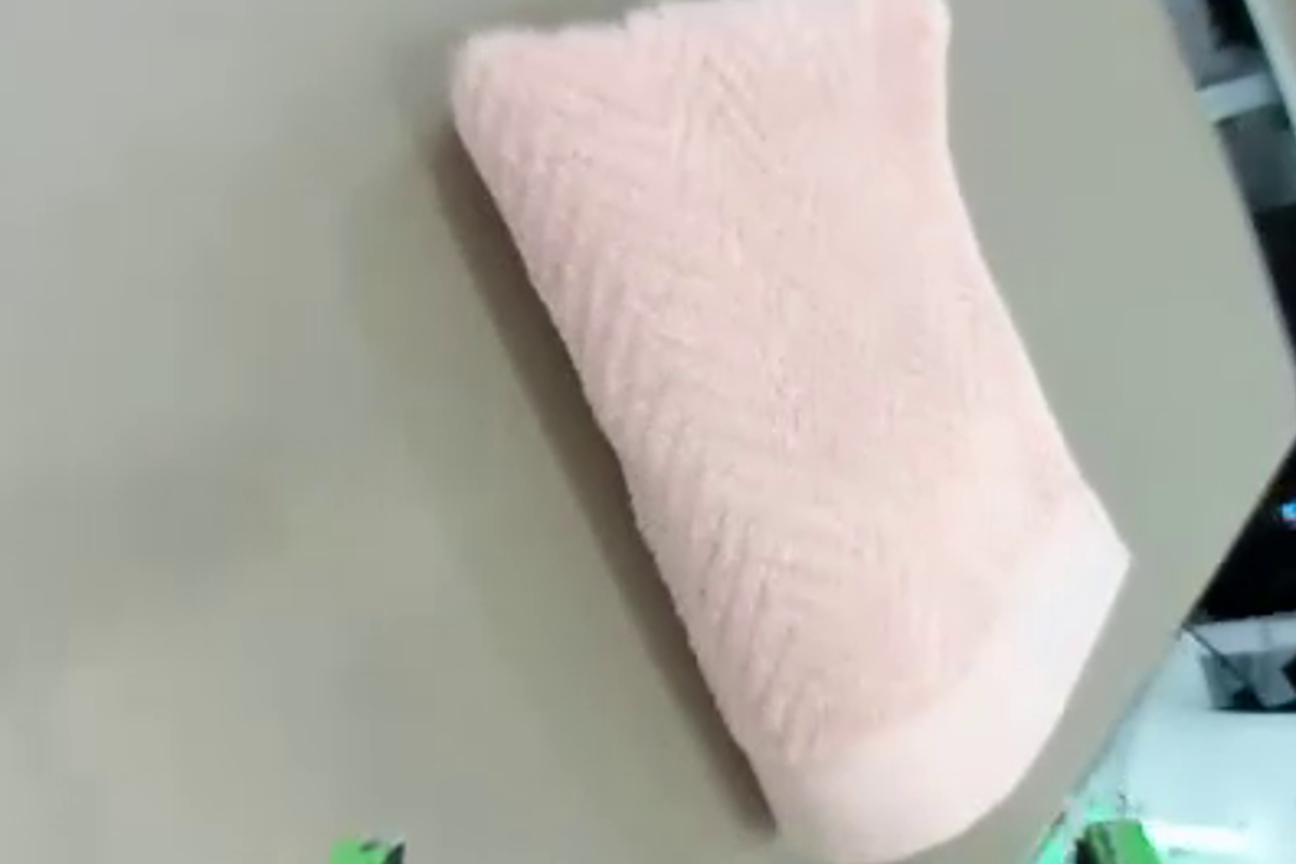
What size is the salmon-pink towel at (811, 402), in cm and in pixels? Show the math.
True size ≈ 25.3 cm
Edge pixels: (680, 1), (954, 834)
Size in pixels = √((954 - 680)² + (834 - 1)²) = 877 px
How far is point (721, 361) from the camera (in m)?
0.309
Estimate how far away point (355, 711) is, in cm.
27.6
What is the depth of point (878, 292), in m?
0.356
